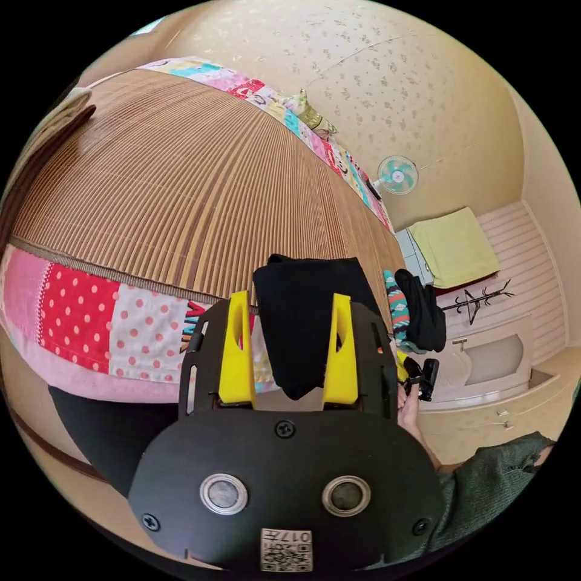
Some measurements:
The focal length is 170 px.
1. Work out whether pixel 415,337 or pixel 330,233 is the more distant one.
pixel 415,337
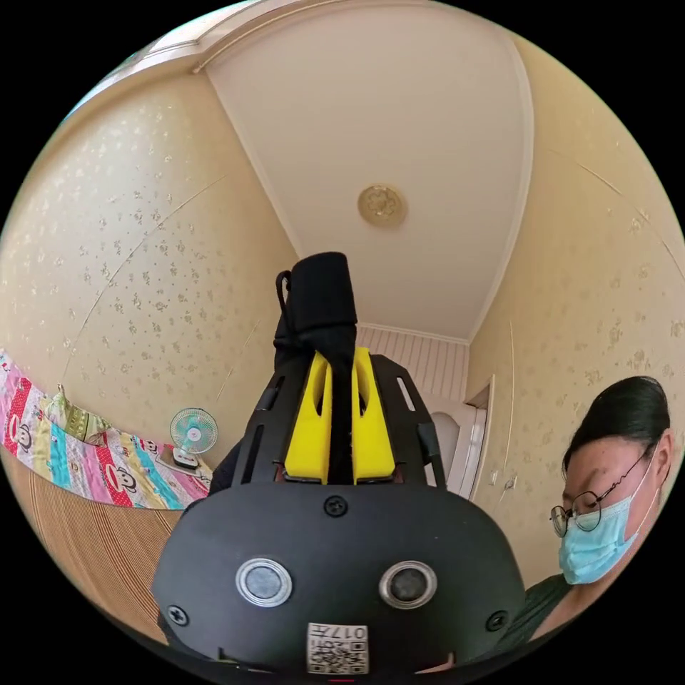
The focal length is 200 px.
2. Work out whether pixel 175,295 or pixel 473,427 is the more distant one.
pixel 473,427
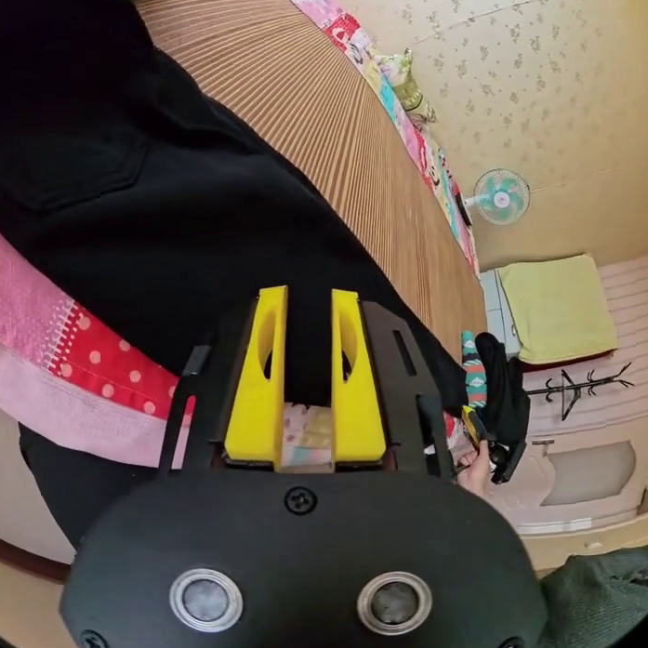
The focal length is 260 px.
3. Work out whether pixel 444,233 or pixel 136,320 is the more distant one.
pixel 444,233
